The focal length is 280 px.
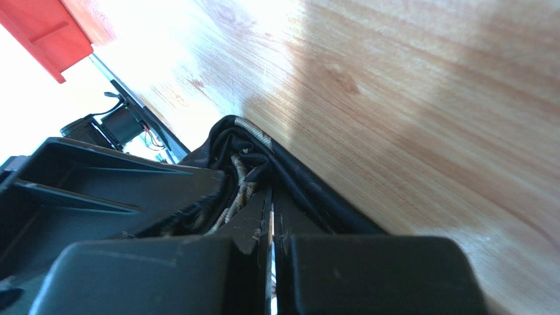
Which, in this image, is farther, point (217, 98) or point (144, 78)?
point (144, 78)

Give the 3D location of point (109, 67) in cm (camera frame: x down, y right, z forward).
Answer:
(-16.2, -30.5, 51.0)

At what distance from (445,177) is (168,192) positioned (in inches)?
4.05

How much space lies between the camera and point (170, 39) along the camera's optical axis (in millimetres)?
143

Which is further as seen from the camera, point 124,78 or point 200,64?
point 124,78

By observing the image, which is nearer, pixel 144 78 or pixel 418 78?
pixel 418 78

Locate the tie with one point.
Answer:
(262,154)

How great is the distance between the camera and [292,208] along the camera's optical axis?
0.340 ft

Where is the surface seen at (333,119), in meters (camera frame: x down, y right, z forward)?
(-0.011, 0.016, 0.080)

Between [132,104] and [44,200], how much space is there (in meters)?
0.45

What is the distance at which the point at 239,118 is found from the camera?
0.14m

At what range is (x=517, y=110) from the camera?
0.04m

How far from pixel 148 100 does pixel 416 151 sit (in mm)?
387

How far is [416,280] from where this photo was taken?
0.102 ft

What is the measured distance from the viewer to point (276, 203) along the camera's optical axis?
11.3 cm

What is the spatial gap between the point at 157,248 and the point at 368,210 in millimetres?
81

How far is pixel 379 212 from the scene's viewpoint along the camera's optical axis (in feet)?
0.31

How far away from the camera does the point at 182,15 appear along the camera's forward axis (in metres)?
0.11
